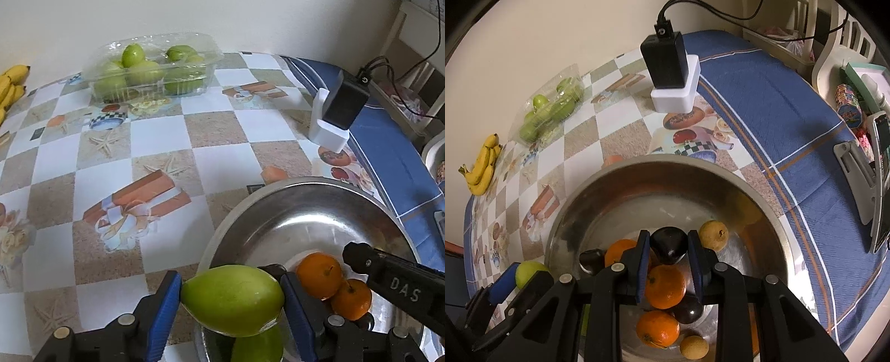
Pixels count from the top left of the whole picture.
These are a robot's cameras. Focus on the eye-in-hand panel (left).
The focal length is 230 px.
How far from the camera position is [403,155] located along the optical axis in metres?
0.309

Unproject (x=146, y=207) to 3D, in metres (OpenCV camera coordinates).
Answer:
(-0.069, 0.023, 0.199)

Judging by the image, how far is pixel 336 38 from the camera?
40.8cm

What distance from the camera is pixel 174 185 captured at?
215 mm

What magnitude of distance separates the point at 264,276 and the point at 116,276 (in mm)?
124

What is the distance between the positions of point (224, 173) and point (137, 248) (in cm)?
11.0

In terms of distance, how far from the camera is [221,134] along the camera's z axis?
0.862ft

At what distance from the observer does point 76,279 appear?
152 mm

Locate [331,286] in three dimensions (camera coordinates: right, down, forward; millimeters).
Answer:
(83, 77, 145)

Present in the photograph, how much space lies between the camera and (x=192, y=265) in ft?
0.573

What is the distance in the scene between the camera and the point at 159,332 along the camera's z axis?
70 millimetres

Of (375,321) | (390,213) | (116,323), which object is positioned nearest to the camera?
(116,323)

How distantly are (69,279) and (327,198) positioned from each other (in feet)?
0.809

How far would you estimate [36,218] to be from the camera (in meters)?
0.177

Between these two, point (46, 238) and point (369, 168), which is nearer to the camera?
point (46, 238)

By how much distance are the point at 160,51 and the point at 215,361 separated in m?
0.406

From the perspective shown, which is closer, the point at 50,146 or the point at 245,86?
the point at 50,146
